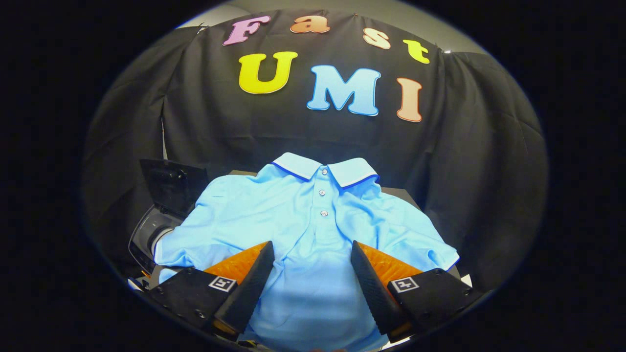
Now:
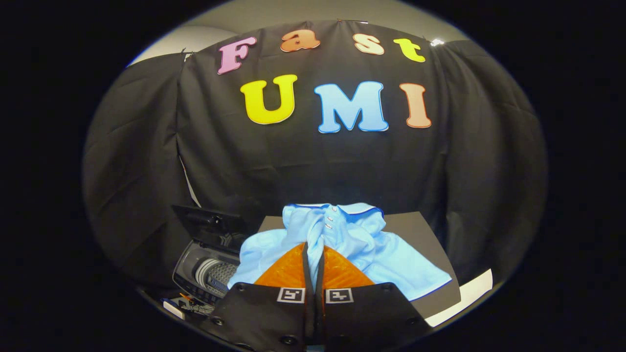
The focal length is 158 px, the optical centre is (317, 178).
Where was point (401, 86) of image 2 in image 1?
[398, 79]
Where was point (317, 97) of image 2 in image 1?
[312, 75]
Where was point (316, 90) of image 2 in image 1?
[313, 68]
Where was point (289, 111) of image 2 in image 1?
[281, 84]
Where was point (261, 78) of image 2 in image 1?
[262, 52]
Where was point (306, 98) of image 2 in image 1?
[301, 75]
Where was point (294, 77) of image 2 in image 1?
[295, 54]
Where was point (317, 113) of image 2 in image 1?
[308, 89]
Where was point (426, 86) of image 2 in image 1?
[424, 85]
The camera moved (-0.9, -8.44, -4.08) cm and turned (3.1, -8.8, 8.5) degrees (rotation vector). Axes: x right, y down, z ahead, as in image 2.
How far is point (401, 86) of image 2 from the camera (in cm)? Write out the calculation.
In image 1: (398, 79)
Lens distortion: too large to triangulate
Depth by eye ≈ 57.7 cm
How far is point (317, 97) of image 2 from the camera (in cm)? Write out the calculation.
In image 1: (312, 75)
Lens distortion: too large to triangulate
Depth by eye ≈ 67.7 cm
